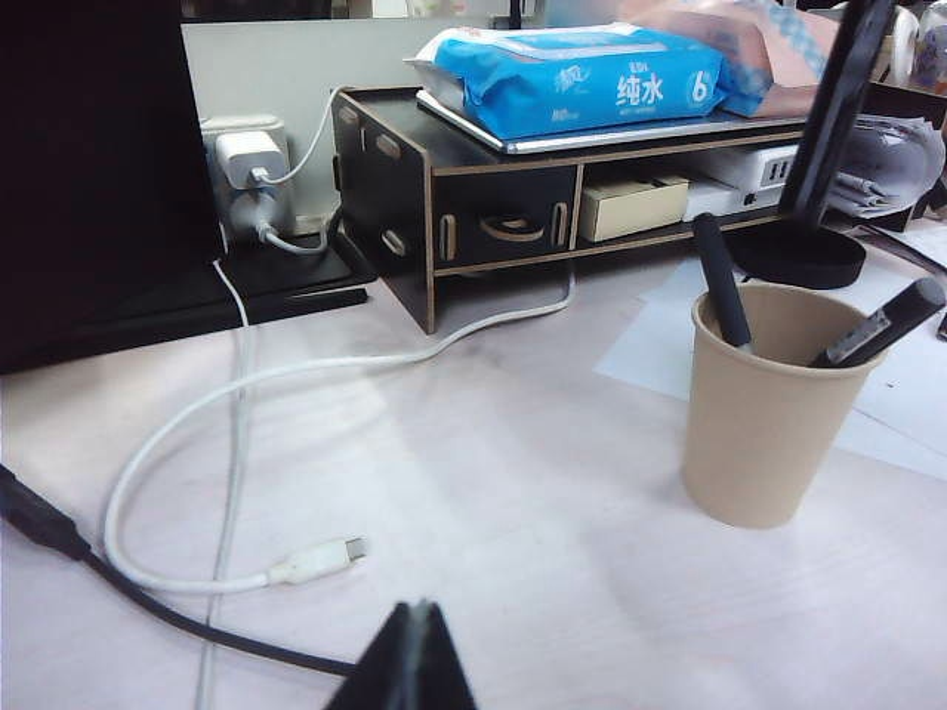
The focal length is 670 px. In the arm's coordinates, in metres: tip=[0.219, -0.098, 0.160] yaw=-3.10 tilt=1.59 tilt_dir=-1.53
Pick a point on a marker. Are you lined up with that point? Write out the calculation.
Marker: at (879, 323)
Where the gripper would land if lowered straight down: below the picture
Gap right in the picture ≈ 0.151 m
Gap up in the picture ≈ 0.154 m
Picture right, in the arm's axes = (cos(yaw), sin(yaw)) = (cos(-3.10), sin(-3.10)) = (-0.999, -0.042)
Picture up, in the arm's axes = (-sin(yaw), cos(yaw)) = (0.042, -0.999)
Move = gap right × picture right + gap up × picture up = 0.151 × (-0.999, -0.042) + 0.154 × (0.042, -0.999) = (-0.144, -0.160) m
New position = tip + move = (0.219, -0.098) + (-0.144, -0.160) = (0.075, -0.258) m
Length of the move = √((-0.144)² + (-0.160)²) = 0.215 m
Lined up (within 0.02 m)? 0.215 ≥ 0.02, so no
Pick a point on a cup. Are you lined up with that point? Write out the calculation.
Cup: at (770, 420)
Where the gripper would land if lowered straight down: below the picture
Gap right in the picture ≈ 0.123 m
Gap up in the picture ≈ 0.160 m
Picture right, in the arm's axes = (cos(yaw), sin(yaw)) = (cos(-3.10), sin(-3.10)) = (-0.999, -0.042)
Picture up, in the arm's axes = (-sin(yaw), cos(yaw)) = (0.042, -0.999)
Move = gap right × picture right + gap up × picture up = 0.123 × (-0.999, -0.042) + 0.160 × (0.042, -0.999) = (-0.116, -0.165) m
New position = tip + move = (0.219, -0.098) + (-0.116, -0.165) = (0.103, -0.263) m
Length of the move = √((-0.116)² + (-0.165)²) = 0.202 m
Lined up (within 0.02 m)? 0.202 ≥ 0.02, so no
